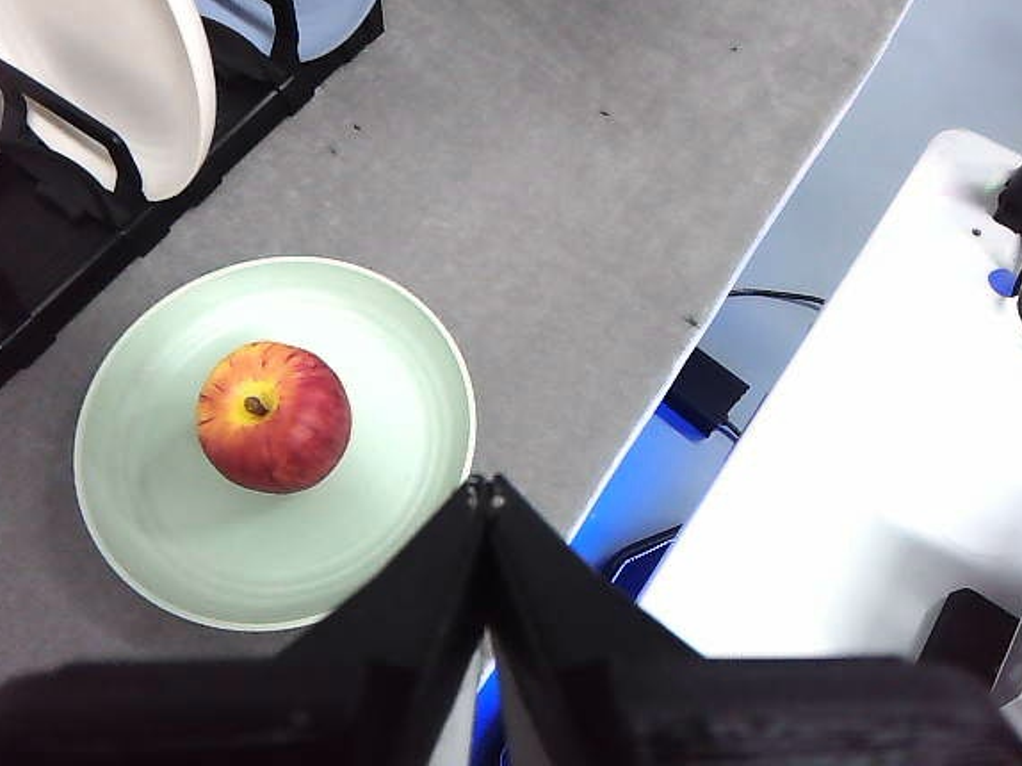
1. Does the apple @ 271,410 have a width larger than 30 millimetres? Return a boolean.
True
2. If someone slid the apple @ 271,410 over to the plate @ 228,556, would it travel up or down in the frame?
Down
